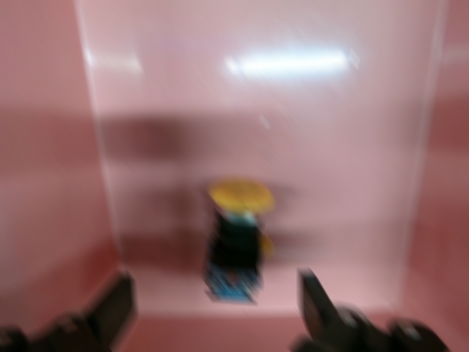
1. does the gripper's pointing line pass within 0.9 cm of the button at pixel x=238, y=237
no
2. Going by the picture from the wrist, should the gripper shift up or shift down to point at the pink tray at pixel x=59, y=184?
up
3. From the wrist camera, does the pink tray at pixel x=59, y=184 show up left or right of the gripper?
left
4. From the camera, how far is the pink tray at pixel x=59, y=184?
approximately 15.8 cm
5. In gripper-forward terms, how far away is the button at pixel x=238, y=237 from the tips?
approximately 2.1 cm
